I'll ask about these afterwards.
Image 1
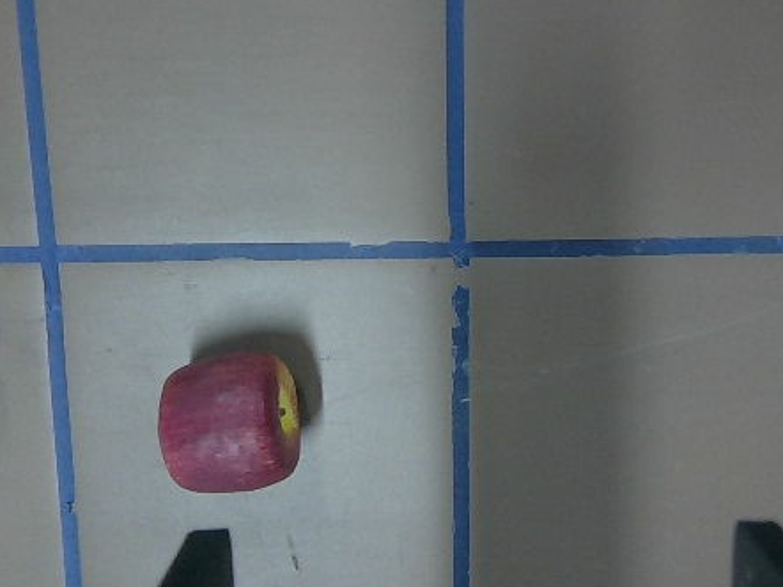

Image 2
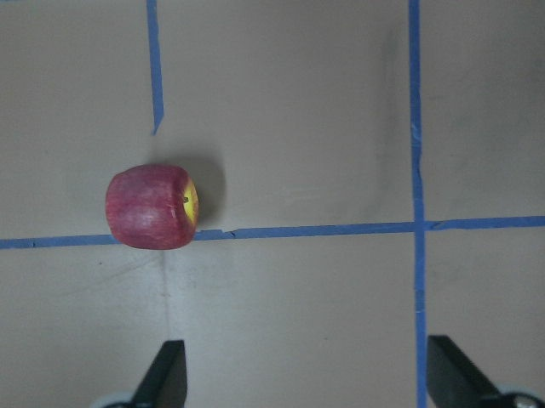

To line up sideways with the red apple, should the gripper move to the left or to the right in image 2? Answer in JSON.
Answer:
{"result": "left"}
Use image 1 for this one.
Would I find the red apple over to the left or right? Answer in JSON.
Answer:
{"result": "left"}
